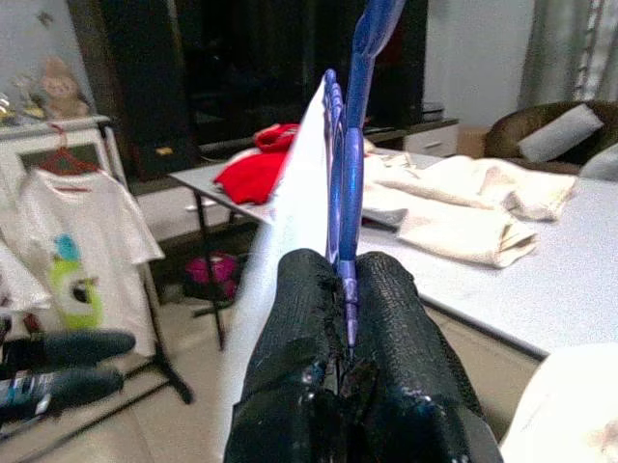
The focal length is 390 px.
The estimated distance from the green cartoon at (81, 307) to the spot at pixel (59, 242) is 0.182m.
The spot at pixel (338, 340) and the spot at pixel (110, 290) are 1.130m apart.
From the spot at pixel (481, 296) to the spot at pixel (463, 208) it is 0.198m.
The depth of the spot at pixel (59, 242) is 0.979m.
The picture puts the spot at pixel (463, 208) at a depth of 0.658m.
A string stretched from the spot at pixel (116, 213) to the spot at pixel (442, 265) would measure 0.820m.
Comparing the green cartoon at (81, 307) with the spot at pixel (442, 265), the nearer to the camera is the spot at pixel (442, 265).
